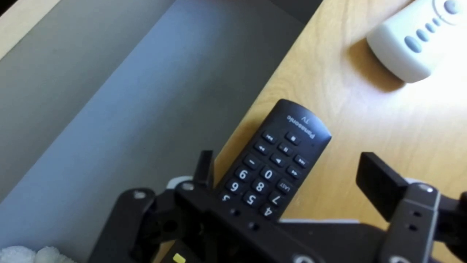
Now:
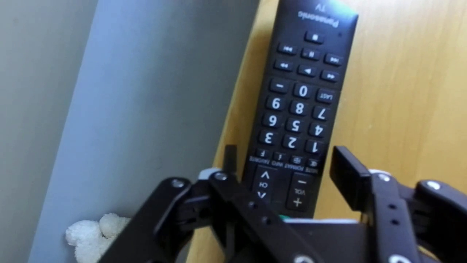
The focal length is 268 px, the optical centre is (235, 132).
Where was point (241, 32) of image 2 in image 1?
[238, 114]
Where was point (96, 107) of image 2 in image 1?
[87, 138]
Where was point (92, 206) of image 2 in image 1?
[37, 233]
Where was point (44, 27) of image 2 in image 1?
[74, 61]
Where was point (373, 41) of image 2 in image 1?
[336, 159]
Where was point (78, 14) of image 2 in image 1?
[107, 59]
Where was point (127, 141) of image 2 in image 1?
[102, 178]
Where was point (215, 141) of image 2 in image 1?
hidden
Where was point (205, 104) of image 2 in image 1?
[187, 166]
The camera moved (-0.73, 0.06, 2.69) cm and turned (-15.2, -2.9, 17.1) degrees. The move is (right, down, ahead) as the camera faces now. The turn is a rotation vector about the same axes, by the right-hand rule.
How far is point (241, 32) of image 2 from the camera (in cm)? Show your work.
Same point in image 1: (238, 114)
Lens distortion: small
With the camera's turn undone = (238, 114) rotated by (15.2, 2.9, -17.1) degrees = (235, 38)
Disparity in x = 235 - 241 = -6 px, too small to triangulate
Estimated depth ~ 40.5 cm
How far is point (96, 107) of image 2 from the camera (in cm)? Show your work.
Same point in image 1: (87, 138)
Lens distortion: small
With the camera's turn undone = (87, 138) rotated by (15.2, 2.9, -17.1) degrees = (101, 109)
Disparity in x = 101 - 96 = 5 px, too small to triangulate
Estimated depth ~ 39.7 cm
